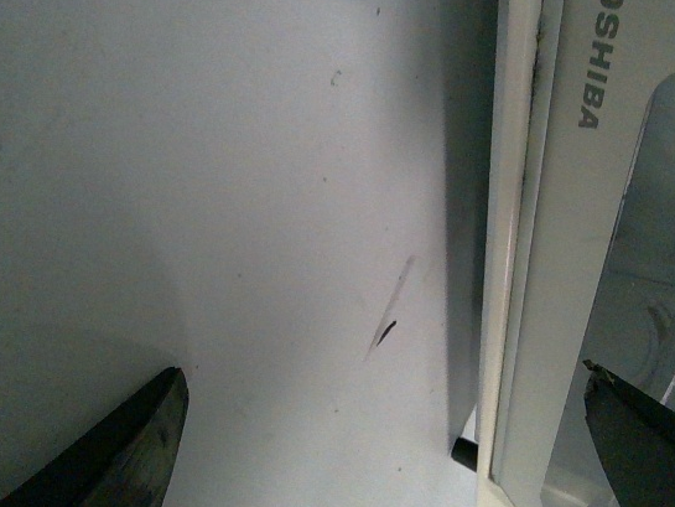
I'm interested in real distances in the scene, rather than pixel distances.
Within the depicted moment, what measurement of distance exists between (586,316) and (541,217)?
0.04m

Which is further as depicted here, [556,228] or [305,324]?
[556,228]

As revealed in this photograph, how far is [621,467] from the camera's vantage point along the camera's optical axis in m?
0.09

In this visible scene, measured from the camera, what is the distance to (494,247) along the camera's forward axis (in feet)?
0.57

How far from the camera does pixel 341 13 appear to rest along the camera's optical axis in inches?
4.41

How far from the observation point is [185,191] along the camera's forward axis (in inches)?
3.52

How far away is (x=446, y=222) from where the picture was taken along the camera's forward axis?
0.669ft

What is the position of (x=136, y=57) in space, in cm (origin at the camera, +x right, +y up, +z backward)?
(-3.0, 3.0, -7.5)

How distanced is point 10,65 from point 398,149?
0.353 ft

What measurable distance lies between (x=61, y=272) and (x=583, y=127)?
13.0 cm

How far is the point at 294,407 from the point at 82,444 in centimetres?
7.3

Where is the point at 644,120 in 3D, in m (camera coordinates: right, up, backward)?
(0.078, 0.033, -0.126)

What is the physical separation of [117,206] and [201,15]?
0.113 feet

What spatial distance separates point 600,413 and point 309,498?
106 millimetres

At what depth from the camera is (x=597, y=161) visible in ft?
0.45

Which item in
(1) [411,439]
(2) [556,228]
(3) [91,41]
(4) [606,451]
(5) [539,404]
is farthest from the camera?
(1) [411,439]

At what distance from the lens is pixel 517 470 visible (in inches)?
10.31

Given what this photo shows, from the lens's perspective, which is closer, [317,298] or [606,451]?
[606,451]

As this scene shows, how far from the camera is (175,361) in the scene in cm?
9.7

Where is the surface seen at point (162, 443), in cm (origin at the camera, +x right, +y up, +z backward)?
(-3.1, -3.4, -8.6)

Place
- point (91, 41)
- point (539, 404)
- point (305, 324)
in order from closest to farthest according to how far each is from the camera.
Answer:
point (91, 41), point (305, 324), point (539, 404)

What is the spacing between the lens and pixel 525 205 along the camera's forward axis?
0.524ft

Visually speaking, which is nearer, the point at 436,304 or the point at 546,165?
the point at 546,165
